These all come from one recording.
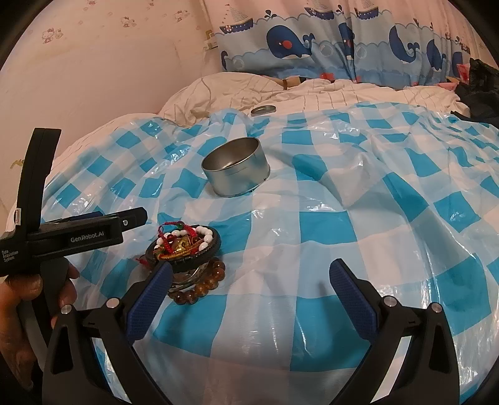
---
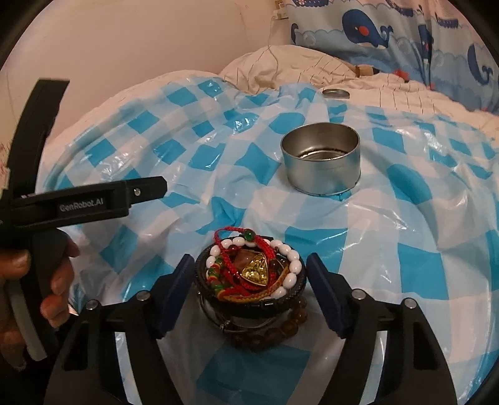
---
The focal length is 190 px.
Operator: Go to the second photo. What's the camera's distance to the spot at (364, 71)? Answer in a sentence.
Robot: From the lens, the spot at (364, 71) is about 62 cm away.
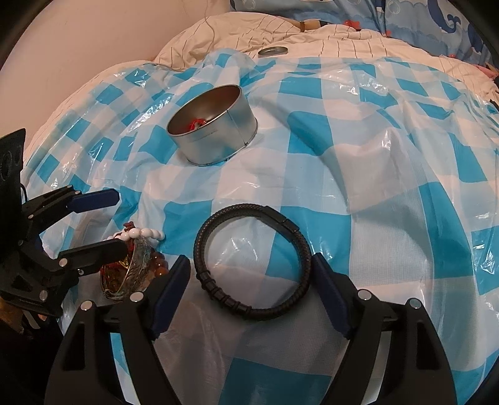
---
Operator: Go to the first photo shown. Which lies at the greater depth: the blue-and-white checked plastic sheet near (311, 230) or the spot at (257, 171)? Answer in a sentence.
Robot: Out of the blue-and-white checked plastic sheet near (311, 230) and the spot at (257, 171), the one further from the camera is the spot at (257, 171).
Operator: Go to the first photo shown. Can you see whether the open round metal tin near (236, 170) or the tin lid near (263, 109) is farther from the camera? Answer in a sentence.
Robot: When the open round metal tin near (236, 170) and the tin lid near (263, 109) are compared by camera distance, the farther is the tin lid.
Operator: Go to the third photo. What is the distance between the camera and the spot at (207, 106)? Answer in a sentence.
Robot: The spot at (207, 106) lies at roughly 23 cm from the camera.
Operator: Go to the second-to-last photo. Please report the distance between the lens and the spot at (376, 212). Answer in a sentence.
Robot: In camera coordinates, the spot at (376, 212) has a depth of 16 cm.
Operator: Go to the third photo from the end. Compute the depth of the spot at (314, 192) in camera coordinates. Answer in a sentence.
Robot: Relative to the camera, the spot at (314, 192) sits at a depth of 23 cm.
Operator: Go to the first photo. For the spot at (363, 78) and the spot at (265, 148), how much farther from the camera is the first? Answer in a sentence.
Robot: The camera's distance to the spot at (363, 78) is greater than its distance to the spot at (265, 148) by 36 cm.
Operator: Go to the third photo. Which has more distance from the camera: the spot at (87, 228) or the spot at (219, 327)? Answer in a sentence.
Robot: Of the spot at (219, 327) and the spot at (87, 228), the more distant from the viewpoint is the spot at (87, 228).
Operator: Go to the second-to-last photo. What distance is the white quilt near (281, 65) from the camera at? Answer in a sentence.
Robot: The range from the camera to the white quilt near (281, 65) is 67 cm.
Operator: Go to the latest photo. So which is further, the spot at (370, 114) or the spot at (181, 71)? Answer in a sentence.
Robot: From the camera's viewpoint, the farther of the spot at (370, 114) and the spot at (181, 71) is the spot at (181, 71).
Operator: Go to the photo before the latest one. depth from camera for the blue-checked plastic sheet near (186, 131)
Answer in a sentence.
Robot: The camera is separated from the blue-checked plastic sheet near (186, 131) by 38 cm.
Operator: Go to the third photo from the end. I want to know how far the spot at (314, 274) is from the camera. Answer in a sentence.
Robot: Relative to the camera, the spot at (314, 274) sits at a depth of 14 cm.
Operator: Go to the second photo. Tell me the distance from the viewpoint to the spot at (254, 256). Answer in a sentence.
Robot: The distance from the camera to the spot at (254, 256) comes out to 13 cm.
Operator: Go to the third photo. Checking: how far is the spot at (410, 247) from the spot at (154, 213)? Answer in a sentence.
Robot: The estimated distance from the spot at (154, 213) to the spot at (410, 247) is 22 cm.
